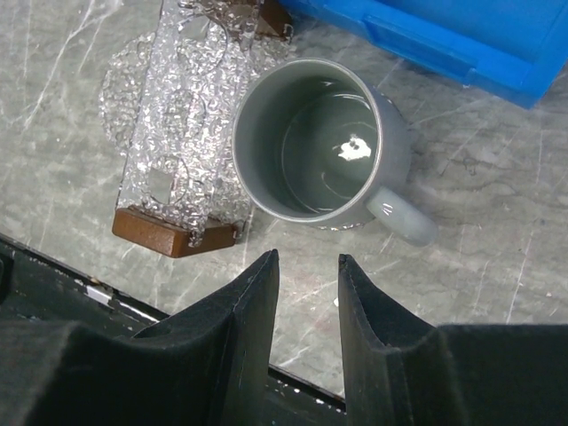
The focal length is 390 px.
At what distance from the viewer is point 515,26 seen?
242 millimetres

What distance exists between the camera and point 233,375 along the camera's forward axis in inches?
3.04

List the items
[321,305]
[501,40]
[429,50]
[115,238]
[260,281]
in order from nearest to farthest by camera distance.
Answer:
[260,281], [429,50], [501,40], [321,305], [115,238]

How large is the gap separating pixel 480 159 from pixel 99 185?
0.34 metres

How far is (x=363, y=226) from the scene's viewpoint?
0.947 ft

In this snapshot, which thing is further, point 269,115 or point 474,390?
point 269,115

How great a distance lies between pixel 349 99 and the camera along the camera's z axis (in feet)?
0.92

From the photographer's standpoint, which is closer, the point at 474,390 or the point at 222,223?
the point at 474,390

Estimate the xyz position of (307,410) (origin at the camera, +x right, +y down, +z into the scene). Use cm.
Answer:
(1.9, 16.0, 31.0)

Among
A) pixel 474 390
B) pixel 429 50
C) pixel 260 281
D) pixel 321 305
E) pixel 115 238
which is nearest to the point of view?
pixel 474 390

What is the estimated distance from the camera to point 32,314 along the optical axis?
42.7cm

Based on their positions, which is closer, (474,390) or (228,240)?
(474,390)

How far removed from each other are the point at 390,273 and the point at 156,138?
0.19 meters

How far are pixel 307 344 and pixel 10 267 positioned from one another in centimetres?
33.8

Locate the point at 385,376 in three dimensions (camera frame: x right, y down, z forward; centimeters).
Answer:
(1.3, 2.0, 4.7)

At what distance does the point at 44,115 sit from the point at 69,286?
0.17m

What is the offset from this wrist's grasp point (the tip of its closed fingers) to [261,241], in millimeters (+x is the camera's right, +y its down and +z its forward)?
(-27, 6, 173)

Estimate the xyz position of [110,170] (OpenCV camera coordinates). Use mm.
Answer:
(-164, -40, 382)

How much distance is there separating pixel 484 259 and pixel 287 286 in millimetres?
151

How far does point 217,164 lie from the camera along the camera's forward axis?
25.7cm

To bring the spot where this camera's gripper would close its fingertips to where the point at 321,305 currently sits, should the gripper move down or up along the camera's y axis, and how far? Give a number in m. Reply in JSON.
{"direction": "down", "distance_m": 0.055}

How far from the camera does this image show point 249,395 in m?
0.10

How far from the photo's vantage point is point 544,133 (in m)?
0.24

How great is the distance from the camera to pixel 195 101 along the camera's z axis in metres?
0.26

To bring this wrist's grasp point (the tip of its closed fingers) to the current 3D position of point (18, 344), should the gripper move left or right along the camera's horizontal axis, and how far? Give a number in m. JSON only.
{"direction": "left", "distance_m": 0.031}

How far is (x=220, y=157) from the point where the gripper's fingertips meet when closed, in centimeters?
13.0

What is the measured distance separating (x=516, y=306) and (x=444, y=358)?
0.27 m
